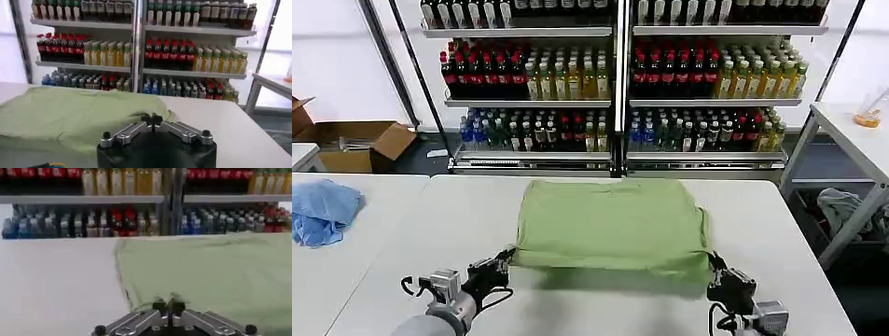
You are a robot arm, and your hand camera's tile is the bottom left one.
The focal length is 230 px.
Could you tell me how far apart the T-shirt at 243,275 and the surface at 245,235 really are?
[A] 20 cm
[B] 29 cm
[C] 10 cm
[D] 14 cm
A
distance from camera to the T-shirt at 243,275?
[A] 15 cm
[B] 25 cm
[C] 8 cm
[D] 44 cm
D
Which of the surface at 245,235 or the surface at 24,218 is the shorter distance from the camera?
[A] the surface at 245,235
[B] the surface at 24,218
A
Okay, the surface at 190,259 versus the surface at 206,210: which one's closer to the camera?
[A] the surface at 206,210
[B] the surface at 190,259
B
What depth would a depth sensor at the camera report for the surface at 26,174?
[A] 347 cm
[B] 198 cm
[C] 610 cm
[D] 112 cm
D
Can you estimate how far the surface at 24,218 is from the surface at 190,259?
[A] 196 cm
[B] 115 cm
B
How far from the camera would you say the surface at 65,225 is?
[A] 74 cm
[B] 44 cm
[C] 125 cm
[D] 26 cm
C
